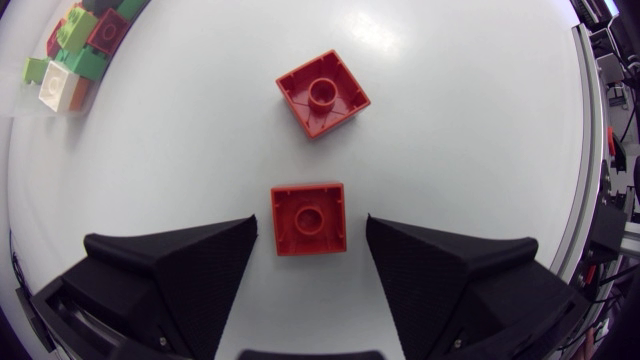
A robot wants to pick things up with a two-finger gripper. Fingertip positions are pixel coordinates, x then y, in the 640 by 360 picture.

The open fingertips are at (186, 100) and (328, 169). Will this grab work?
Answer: No

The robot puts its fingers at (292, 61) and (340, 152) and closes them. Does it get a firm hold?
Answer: Yes

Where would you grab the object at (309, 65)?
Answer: [[275, 128], [364, 77]]

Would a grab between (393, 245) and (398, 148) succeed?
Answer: No

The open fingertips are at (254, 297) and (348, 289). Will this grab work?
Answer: No

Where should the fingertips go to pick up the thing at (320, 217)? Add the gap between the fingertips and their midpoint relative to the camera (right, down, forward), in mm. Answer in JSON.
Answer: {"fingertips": [[257, 215], [362, 209]], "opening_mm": 55, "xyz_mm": [0, 26, 114]}

